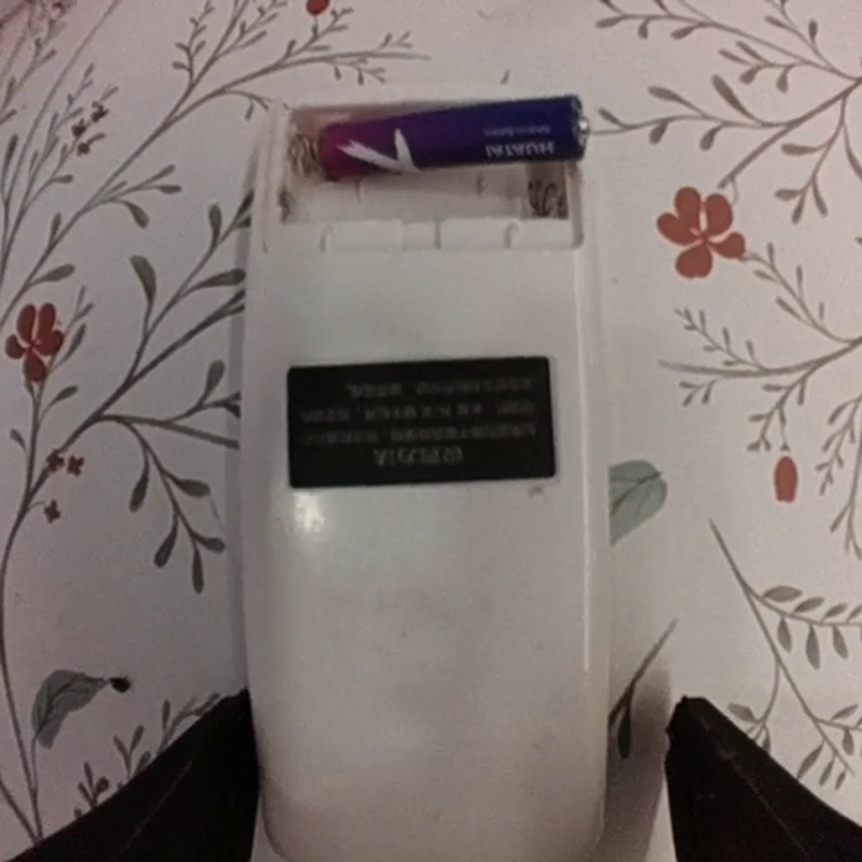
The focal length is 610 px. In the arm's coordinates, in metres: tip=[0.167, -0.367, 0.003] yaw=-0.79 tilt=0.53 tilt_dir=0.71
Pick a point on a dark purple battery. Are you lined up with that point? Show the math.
Dark purple battery: at (528, 130)
Where the gripper would land: (463, 732)
Gap right in the image ≈ 0.009 m
Gap up in the image ≈ 0.093 m
Image right, in the arm's axes = (cos(yaw), sin(yaw)) = (cos(-0.79), sin(-0.79)) = (0.704, -0.710)
Image up, in the arm's axes = (-sin(yaw), cos(yaw)) = (0.710, 0.704)
Move = gap right × image right + gap up × image up = 0.009 × (0.704, -0.710) + 0.093 × (0.710, 0.704) = (0.072, 0.059) m
Goal = tip + move = (0.167, -0.367) + (0.072, 0.059) = (0.239, -0.308) m
Distance to move = √(0.072² + 0.059²) = 0.093 m
Lined up (within 0.02 m)? 0.093 ≥ 0.02, so no
